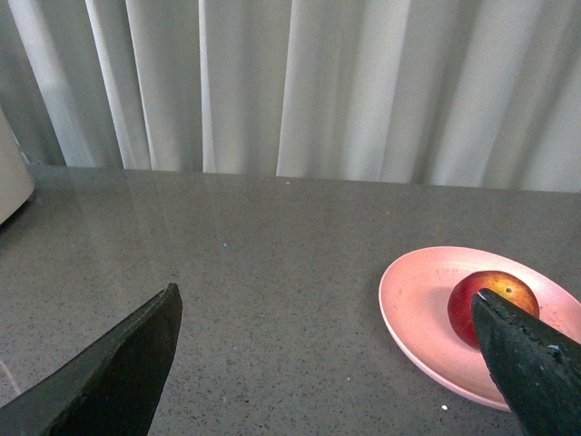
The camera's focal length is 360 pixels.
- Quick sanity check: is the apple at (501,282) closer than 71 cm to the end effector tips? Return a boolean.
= True
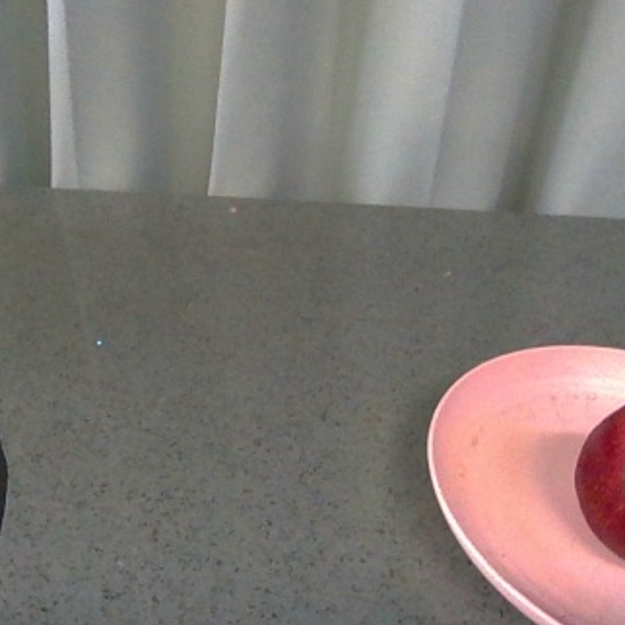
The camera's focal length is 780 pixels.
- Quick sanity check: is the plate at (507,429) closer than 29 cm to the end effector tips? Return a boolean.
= False
